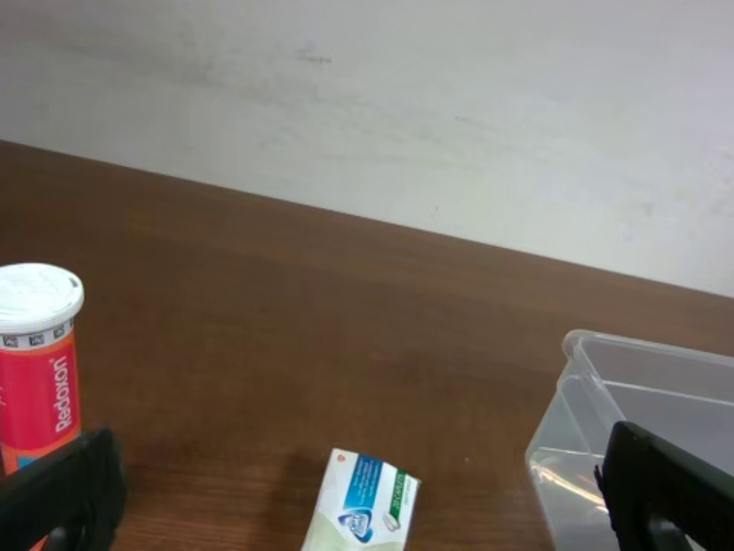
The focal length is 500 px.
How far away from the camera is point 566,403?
295 millimetres

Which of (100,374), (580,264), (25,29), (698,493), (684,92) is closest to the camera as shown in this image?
(698,493)

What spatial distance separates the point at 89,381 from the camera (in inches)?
12.15

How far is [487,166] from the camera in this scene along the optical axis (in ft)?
1.989

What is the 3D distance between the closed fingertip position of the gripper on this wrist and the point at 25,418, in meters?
0.145

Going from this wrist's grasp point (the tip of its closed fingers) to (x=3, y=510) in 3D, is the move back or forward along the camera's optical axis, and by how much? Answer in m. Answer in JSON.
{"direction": "back", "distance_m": 0.030}

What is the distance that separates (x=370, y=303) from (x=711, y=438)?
0.284 meters

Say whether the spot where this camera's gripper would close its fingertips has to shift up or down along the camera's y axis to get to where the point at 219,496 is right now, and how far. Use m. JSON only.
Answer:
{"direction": "down", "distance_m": 0.084}

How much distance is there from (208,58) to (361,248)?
10.53 inches

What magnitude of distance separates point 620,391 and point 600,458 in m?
0.088

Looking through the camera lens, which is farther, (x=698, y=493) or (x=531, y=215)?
(x=531, y=215)

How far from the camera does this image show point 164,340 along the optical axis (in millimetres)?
357

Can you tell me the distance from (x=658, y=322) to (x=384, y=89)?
417 millimetres

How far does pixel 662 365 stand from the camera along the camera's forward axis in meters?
0.315

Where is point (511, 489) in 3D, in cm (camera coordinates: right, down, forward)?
(9.2, 13.7, 31.6)

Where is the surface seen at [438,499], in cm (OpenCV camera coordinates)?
(4.3, 13.4, 29.6)

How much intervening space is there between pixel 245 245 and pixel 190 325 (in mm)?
144

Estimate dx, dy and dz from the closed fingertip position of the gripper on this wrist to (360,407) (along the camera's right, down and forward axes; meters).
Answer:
(-0.004, 0.058, 0.251)

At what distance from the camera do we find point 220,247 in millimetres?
490

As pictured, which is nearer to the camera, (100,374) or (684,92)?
(100,374)

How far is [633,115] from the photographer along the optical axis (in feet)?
1.893

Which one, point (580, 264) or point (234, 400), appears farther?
point (580, 264)

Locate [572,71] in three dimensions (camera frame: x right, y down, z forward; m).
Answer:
(0.230, -0.229, 0.552)

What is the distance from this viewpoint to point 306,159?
1.972 ft

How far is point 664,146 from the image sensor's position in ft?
1.956

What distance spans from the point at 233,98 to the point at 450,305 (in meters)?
0.337

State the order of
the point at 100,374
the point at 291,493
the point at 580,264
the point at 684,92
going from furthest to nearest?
the point at 580,264
the point at 684,92
the point at 100,374
the point at 291,493
